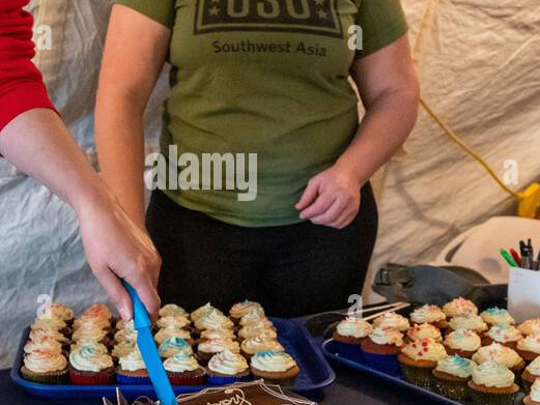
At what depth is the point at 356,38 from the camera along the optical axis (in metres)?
2.35

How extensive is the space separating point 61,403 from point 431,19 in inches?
86.4

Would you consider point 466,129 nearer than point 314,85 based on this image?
No

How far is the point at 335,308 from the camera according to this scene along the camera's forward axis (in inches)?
89.2

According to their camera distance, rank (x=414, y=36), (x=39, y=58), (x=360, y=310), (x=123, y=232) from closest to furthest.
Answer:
(x=123, y=232)
(x=360, y=310)
(x=39, y=58)
(x=414, y=36)

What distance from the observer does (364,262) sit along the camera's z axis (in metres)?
2.33

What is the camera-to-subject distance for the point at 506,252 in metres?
2.15

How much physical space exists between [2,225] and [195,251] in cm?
77

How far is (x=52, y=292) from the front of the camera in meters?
2.85

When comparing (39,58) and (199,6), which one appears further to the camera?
(39,58)

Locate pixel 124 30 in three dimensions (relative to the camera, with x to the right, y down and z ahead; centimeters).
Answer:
(-32, -37, 225)

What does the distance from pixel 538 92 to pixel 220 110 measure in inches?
79.6

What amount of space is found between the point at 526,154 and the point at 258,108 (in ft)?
6.67

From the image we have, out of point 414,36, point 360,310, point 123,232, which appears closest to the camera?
point 123,232

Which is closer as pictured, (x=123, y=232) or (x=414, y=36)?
(x=123, y=232)

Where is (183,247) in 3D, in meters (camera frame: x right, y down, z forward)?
(-0.19, 0.10, 2.23)

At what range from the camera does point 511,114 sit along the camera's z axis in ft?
12.7

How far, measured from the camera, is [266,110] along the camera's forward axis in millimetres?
2196

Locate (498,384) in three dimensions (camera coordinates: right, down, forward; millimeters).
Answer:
(346, 278, 1609)

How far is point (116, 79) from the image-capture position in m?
2.25

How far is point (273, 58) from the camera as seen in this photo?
2.19 m

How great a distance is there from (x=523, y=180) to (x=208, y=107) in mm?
2113

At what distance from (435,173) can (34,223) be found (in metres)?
1.56
